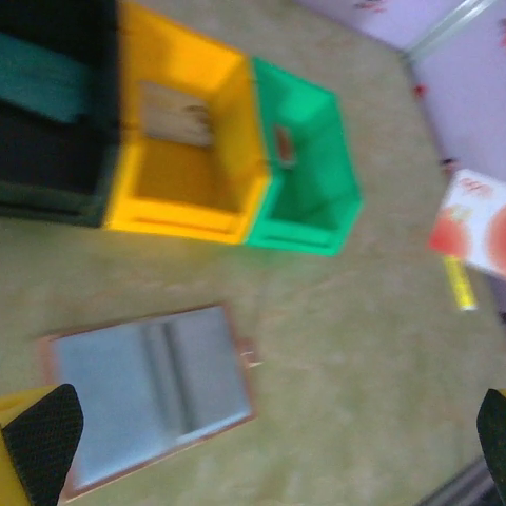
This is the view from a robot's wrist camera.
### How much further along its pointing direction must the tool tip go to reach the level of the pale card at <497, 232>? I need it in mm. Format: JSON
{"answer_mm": 168}

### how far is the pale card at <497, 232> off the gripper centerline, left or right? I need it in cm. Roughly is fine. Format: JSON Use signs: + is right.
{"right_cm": 14}

